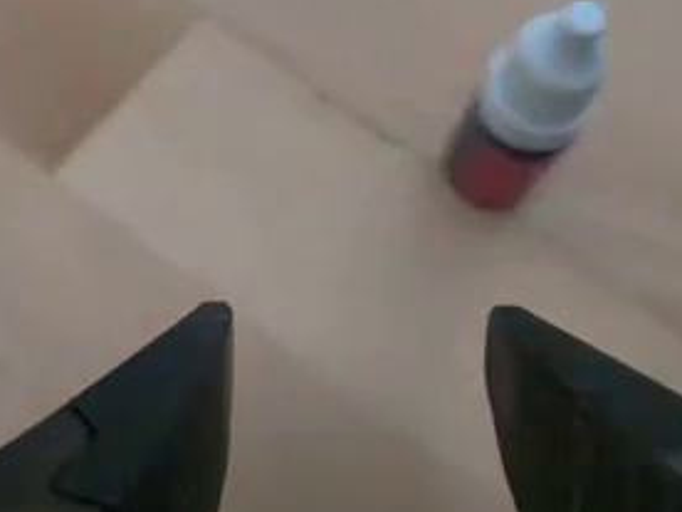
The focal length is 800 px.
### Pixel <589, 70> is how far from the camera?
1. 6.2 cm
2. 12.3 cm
2. 12.3 cm

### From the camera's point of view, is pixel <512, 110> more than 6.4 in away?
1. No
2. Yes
1. No

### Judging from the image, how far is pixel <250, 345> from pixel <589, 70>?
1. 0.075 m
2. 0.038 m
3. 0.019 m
1. 0.075 m

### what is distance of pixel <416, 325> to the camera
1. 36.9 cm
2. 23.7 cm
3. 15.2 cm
3. 15.2 cm

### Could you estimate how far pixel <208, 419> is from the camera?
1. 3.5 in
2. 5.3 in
1. 3.5 in

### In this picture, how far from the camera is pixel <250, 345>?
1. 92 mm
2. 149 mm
2. 149 mm

